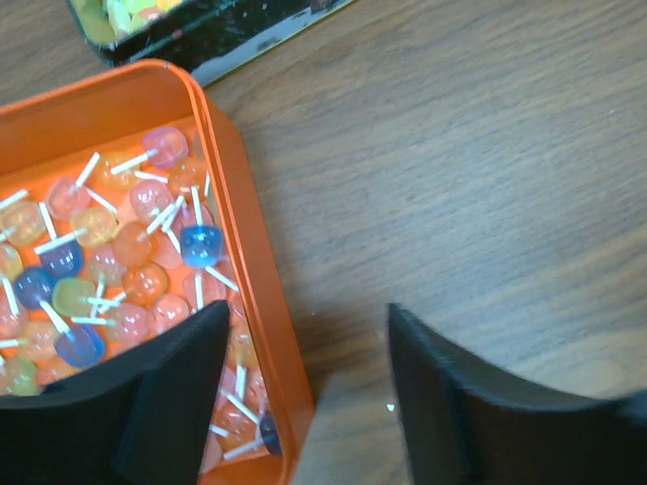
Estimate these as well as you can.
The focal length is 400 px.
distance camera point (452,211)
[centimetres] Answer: About 20.2 cm.
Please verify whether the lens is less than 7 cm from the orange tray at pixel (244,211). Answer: Nope.
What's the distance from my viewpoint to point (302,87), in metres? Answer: About 0.213 m.
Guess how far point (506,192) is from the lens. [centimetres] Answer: About 20.0 cm.
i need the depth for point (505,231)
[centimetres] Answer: About 19.9 cm.
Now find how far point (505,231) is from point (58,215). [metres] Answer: About 0.236 m.
